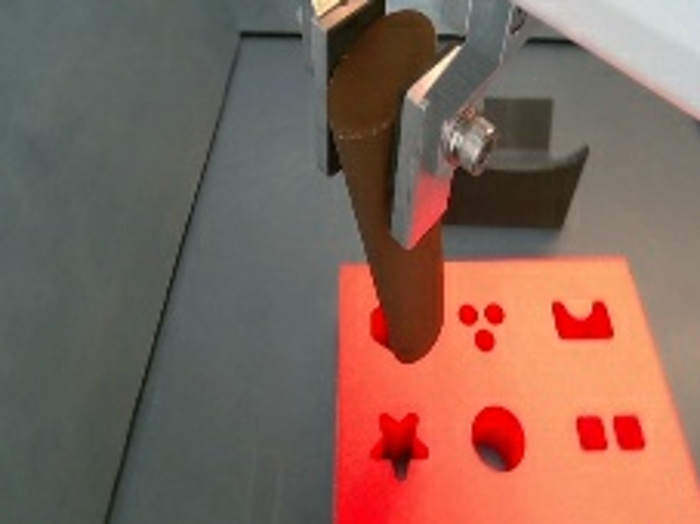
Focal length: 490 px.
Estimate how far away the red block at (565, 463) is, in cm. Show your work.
Real size ≈ 22.8 cm
Endpoints: (337, 463), (692, 463)
Apparent size = 692 - 337 = 355 px
Distance = focal length × real size / apparent size = 490 × 22.8 / 355 = 31.5 cm
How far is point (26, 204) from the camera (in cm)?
36.4
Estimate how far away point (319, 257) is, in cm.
45.8
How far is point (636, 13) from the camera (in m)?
0.061
